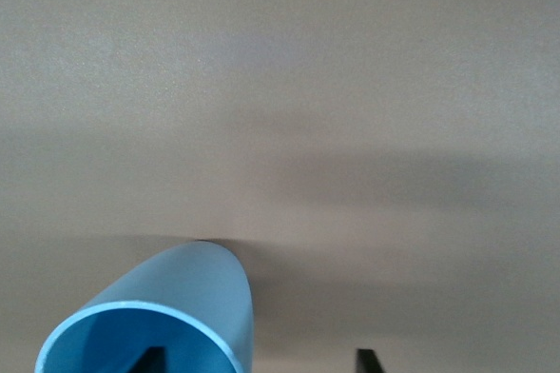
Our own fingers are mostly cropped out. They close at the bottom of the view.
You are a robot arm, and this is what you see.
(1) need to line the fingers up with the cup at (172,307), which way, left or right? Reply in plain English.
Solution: In this image, the cup at (172,307) sits on the gripper's left.
